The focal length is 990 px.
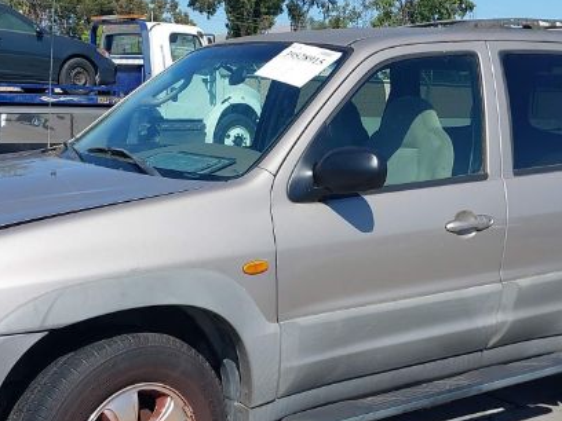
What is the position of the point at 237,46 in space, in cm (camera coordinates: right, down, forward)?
(-21, -78, 475)

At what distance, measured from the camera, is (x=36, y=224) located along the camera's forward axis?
126 inches

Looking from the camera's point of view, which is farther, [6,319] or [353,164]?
[353,164]

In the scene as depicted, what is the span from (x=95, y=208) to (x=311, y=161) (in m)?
0.90

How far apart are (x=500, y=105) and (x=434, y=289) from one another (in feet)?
3.11

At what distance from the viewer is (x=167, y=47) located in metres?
16.1

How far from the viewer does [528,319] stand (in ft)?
14.9

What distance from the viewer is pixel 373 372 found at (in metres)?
4.02

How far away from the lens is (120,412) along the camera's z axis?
3294 mm

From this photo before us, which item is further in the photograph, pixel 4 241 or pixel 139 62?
pixel 139 62

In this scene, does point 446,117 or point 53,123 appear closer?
point 446,117

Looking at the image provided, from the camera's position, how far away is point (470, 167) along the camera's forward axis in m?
4.36

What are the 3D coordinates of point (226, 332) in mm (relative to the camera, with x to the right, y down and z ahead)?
(-200, 448, 3608)

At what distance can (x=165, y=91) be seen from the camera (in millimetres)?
4712

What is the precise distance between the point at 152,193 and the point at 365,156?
2.65ft

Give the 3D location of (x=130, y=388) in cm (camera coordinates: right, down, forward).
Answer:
(-51, 60, 329)

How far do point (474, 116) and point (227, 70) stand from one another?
1.14m

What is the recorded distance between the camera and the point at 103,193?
3.54m

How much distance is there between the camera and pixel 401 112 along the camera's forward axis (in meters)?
4.32

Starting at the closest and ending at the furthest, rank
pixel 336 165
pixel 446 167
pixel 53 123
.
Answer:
1. pixel 336 165
2. pixel 446 167
3. pixel 53 123

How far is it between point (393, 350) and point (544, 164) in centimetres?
123

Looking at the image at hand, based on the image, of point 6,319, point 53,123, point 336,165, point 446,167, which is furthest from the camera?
point 53,123

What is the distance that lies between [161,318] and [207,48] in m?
1.78
